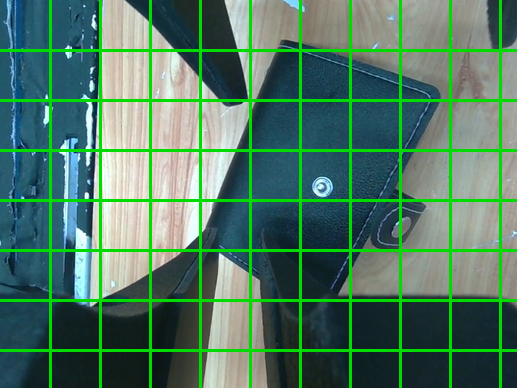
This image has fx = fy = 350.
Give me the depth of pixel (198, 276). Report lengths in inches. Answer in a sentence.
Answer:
Its depth is about 3.8 inches.
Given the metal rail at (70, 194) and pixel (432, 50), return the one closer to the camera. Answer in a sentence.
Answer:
The nearer one is pixel (432, 50).
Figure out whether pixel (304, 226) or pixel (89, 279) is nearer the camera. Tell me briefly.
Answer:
Closer: pixel (304, 226)
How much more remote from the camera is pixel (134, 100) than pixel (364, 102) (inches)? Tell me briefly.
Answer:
2.7 inches.
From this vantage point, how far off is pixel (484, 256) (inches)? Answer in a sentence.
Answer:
It's roughly 6.3 inches from the lens.
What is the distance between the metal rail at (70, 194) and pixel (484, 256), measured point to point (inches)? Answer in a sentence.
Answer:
The distance is about 9.6 inches.
